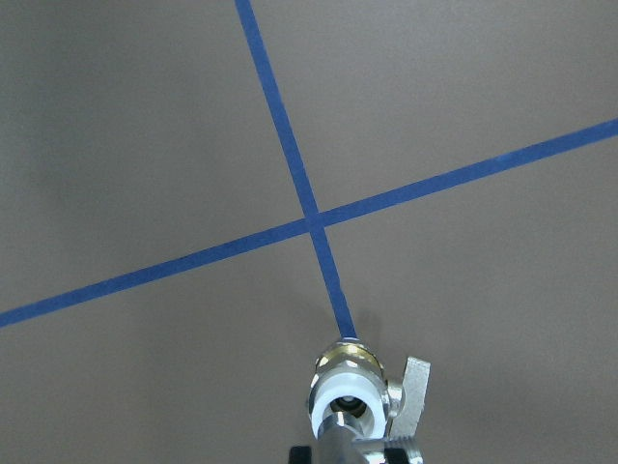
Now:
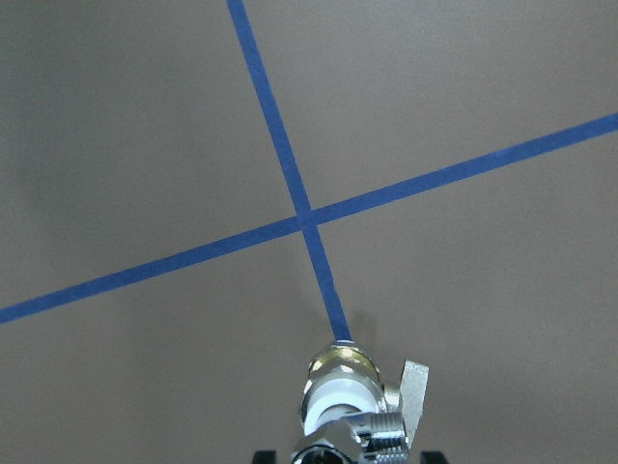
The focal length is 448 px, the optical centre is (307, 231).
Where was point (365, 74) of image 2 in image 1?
[371, 82]
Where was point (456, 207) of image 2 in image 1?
[458, 210]
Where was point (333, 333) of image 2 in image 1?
[339, 330]
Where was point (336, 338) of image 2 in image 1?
[342, 336]
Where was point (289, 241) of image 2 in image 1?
[297, 242]
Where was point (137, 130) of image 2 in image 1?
[152, 135]
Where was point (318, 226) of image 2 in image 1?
[325, 228]
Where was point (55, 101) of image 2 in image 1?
[75, 109]
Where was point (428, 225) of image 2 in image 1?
[431, 227]
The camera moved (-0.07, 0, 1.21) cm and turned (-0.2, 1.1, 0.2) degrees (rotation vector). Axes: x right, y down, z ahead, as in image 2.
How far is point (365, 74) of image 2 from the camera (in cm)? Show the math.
In image 1: (371, 82)
Lens distortion: small
With the camera's turn undone = (371, 82) rotated by (0.2, -1.1, -0.2) degrees = (362, 80)
Parallax in y = 80 - 74 = 6 px, too small to triangulate
Depth by eye ~ 28.9 cm
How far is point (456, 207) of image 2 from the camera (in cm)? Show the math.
In image 1: (458, 210)
Lens distortion: small
With the camera's turn undone = (458, 210) rotated by (0.2, -1.1, -0.2) degrees = (448, 208)
Parallax in x = 448 - 456 = -8 px, too small to triangulate
Depth by eye ~ 28.2 cm
